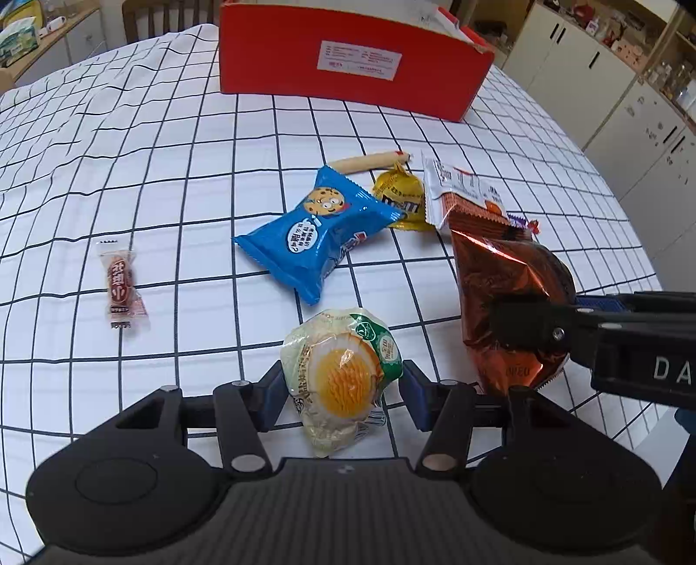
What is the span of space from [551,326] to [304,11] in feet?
1.010

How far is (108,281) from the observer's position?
166mm

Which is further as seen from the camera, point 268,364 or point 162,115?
point 162,115

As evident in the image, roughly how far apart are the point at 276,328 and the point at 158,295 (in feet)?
0.261

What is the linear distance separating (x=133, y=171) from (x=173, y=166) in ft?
0.128

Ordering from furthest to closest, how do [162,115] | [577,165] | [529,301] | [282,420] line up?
1. [577,165]
2. [162,115]
3. [282,420]
4. [529,301]

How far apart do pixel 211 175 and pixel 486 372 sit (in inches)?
9.36

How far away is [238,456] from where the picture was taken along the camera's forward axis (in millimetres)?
62

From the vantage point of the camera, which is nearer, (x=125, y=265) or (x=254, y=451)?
(x=254, y=451)

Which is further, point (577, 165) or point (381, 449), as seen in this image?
point (577, 165)

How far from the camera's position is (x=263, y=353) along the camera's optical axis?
18.0cm

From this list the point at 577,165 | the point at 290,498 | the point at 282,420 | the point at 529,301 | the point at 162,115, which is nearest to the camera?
the point at 290,498

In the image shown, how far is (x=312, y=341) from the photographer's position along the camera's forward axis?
132 mm

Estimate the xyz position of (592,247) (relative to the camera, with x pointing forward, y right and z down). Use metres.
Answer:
(0.295, 0.288, -0.049)

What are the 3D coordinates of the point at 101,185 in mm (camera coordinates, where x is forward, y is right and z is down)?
(210, -206, -88)

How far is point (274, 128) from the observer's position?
0.274 meters

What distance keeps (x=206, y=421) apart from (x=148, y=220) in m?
0.179

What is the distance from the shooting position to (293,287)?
18.6 centimetres

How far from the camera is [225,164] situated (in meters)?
0.241

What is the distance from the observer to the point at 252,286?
0.198 meters

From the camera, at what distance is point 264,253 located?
0.192m

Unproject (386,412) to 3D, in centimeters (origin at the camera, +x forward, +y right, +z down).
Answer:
(17.7, 2.5, 7.1)

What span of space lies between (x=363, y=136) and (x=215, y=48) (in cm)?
29.3
